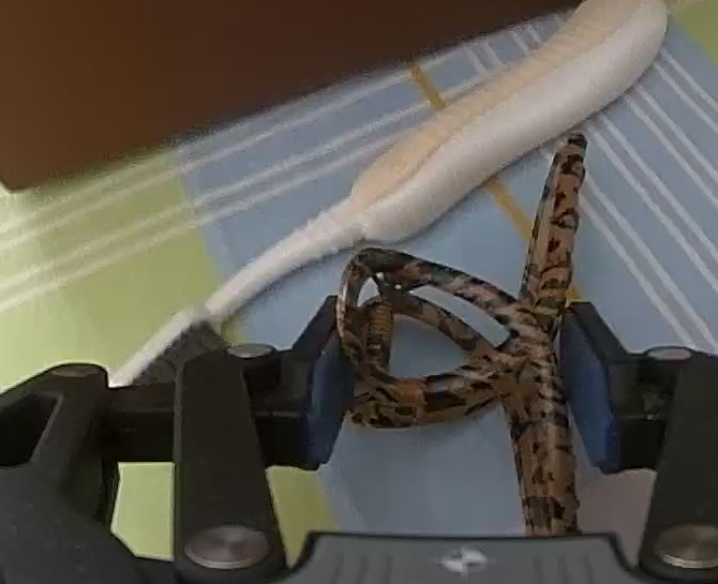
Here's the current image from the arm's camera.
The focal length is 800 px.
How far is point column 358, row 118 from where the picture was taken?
Roughly 20.8 cm from the viewpoint.
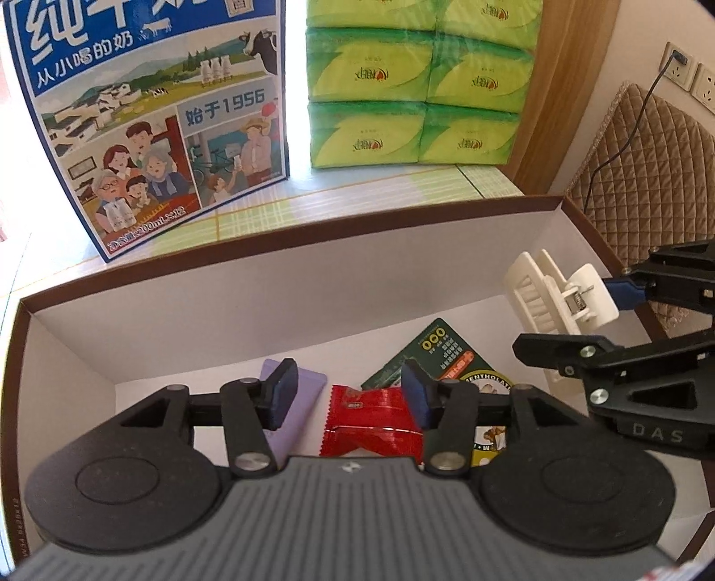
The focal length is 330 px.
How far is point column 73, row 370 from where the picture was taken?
Roughly 15.1 cm from the viewpoint.
